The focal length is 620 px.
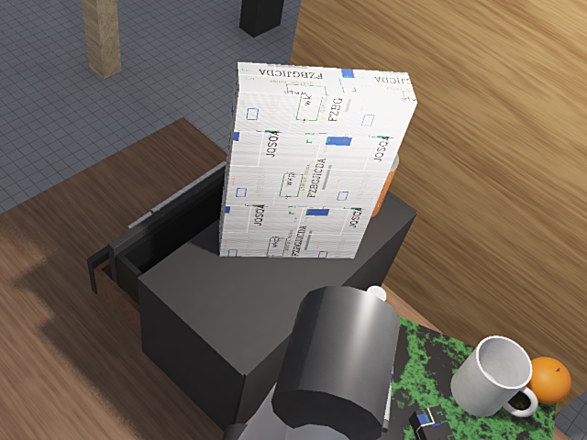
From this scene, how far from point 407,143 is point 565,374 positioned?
0.611 m

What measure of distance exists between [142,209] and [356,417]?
0.790m

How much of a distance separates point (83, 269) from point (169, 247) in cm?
19.7

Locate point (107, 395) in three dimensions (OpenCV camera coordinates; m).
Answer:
(-0.280, 0.265, 0.935)

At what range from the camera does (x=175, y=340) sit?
0.857m

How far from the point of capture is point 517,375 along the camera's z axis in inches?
39.02

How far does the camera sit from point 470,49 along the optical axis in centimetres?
118.5

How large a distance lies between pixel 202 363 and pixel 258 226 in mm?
199

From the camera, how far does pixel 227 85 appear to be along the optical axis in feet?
8.431

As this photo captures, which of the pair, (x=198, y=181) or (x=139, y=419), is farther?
(x=198, y=181)

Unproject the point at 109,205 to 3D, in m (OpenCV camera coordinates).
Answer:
(-0.344, -0.027, 1.158)

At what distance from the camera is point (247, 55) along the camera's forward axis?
271.6cm

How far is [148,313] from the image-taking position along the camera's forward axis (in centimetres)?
87.4

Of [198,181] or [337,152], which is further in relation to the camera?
[198,181]

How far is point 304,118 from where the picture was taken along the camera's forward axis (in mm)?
681

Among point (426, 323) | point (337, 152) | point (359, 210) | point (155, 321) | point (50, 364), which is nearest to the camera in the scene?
point (337, 152)

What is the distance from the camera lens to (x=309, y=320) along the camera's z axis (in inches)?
19.84
